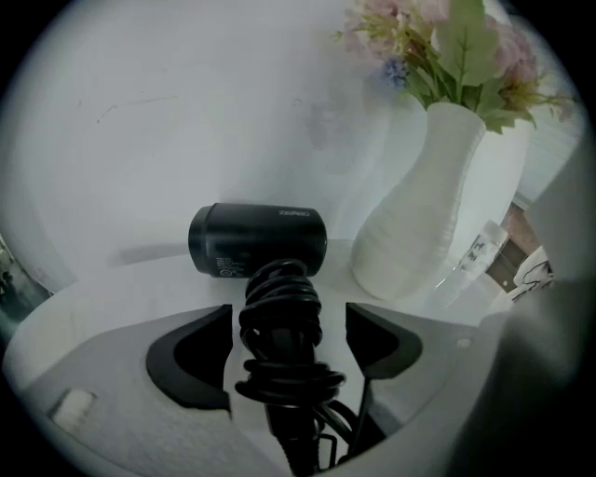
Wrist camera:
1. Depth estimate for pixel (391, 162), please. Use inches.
7.5 inches
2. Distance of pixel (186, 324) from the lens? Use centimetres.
6.9 centimetres
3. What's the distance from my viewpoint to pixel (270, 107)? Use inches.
5.0 inches
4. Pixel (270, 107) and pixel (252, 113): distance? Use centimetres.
2.1 centimetres
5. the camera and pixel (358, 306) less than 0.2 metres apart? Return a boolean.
true
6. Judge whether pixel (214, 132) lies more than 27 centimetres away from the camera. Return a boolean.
false
